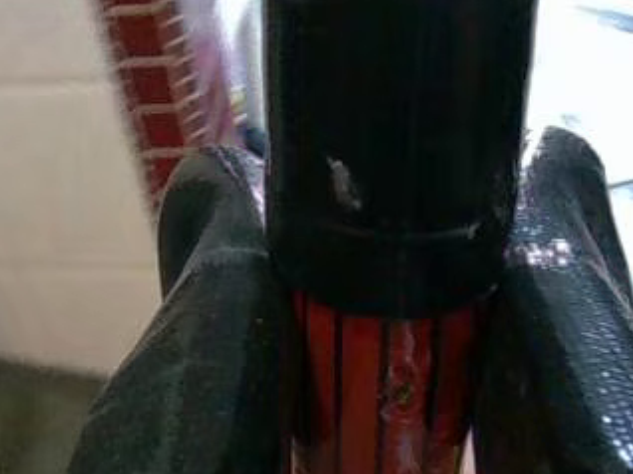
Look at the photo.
[request] How far away from the viewer does the spot at (x=217, y=56) sit?
A. 33 in
B. 52 in
[reply] A
[request] camera to the spot at (x=315, y=251) distance pls
[inches] Roughly is fine.
[reply] 3 in
[request] In terms of distance to the camera, which is greater: the spot at (x=369, y=62) or the spot at (x=70, y=64)?
A. the spot at (x=369, y=62)
B. the spot at (x=70, y=64)
[reply] B
[request] How much distance separates the camera from the spot at (x=285, y=327)?
A. 3 in
B. 9 in
C. 6 in
D. 4 in
[reply] A
